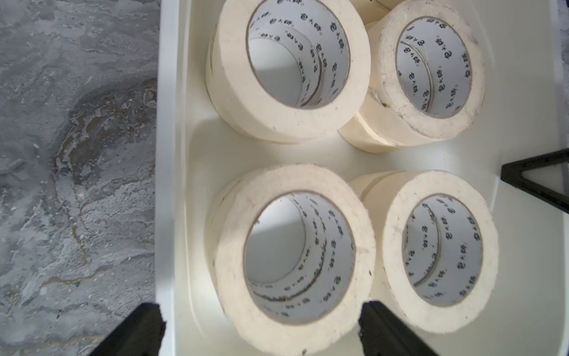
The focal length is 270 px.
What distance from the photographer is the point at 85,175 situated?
0.192 m

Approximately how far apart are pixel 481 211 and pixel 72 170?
0.308 metres

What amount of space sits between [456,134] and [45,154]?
12.13 inches

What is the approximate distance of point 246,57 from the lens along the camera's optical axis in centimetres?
15.6

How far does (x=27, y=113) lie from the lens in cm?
17.9

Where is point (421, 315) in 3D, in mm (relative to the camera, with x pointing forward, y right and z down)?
(188, 89, 85)

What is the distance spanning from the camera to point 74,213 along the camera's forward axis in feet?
0.617

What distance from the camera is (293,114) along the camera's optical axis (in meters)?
0.165

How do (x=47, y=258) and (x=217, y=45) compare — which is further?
(x=47, y=258)

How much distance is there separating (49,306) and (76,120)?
0.129m

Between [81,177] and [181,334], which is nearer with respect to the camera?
[181,334]

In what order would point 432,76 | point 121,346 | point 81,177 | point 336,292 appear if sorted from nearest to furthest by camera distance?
point 121,346 < point 336,292 < point 81,177 < point 432,76

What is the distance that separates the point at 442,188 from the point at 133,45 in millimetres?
263

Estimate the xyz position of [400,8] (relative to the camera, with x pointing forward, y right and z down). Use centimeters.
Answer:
(19.9, 8.4, -11.7)

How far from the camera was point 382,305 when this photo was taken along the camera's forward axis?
0.098m

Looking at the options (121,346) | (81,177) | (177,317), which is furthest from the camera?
(81,177)

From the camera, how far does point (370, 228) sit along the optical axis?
174mm

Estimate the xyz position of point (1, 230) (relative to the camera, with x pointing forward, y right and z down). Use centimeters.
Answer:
(17.1, -19.9, 3.5)

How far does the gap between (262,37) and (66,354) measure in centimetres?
26.8

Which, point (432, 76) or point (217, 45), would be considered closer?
point (217, 45)

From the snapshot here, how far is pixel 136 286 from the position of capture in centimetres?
20.3

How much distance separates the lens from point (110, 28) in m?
0.203

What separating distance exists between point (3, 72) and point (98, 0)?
0.088m
